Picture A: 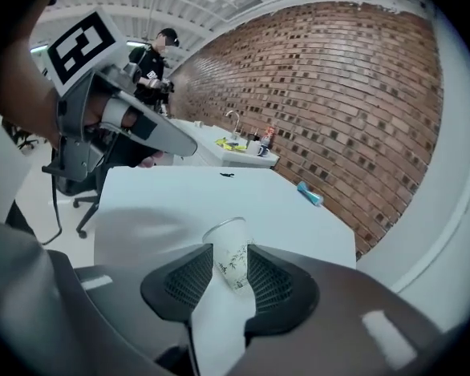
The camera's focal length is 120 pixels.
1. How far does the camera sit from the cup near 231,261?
~5.1 inches
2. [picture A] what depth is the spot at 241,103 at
~42.2 inches
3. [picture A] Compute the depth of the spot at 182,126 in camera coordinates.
~39.1 inches
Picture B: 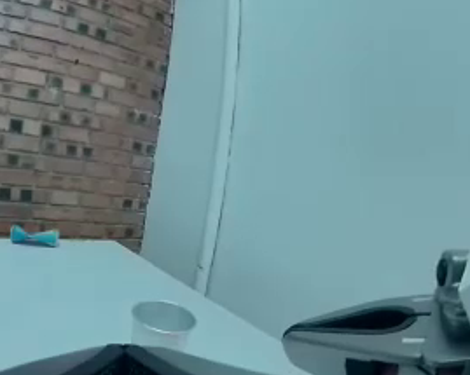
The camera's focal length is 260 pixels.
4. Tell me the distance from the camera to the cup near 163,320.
~11.4 inches
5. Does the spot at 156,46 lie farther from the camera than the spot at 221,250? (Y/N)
Y
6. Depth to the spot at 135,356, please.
~3.3 inches
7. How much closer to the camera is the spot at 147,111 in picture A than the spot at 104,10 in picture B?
30.6 inches
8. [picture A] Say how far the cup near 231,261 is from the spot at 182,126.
~46.7 inches
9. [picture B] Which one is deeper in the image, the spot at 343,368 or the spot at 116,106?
The spot at 116,106
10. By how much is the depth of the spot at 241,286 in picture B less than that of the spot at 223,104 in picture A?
21.6 inches
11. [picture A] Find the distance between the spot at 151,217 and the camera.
~7.3 inches
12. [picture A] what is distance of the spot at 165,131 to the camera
~3.9 inches
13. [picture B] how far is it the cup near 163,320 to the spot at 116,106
~34.6 inches
